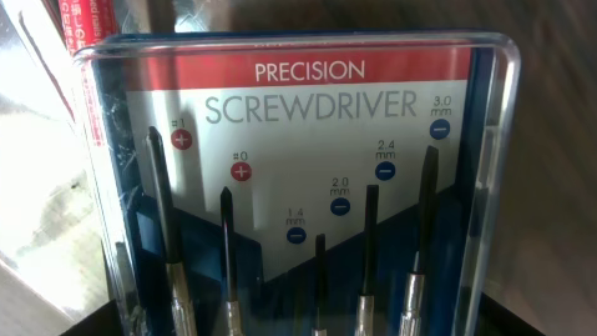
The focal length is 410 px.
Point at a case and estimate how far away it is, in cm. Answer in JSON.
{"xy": [298, 149], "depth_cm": 7.1}
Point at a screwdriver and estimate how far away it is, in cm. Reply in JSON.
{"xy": [182, 310], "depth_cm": 7.8}
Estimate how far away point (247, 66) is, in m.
0.066
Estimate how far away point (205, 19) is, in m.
0.096
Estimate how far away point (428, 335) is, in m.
0.080
